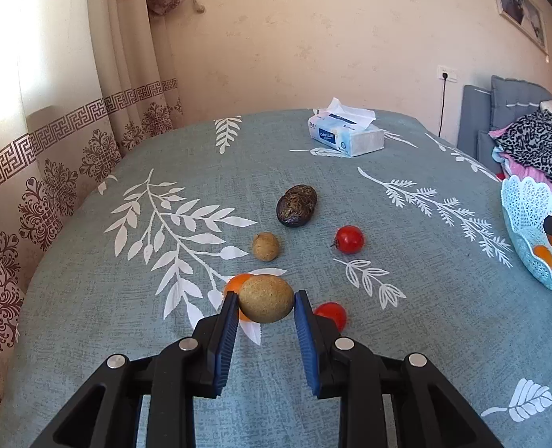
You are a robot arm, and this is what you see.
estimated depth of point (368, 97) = 1122 millimetres
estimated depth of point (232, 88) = 1036 millimetres
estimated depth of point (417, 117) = 1196 millimetres
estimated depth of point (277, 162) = 394 millimetres
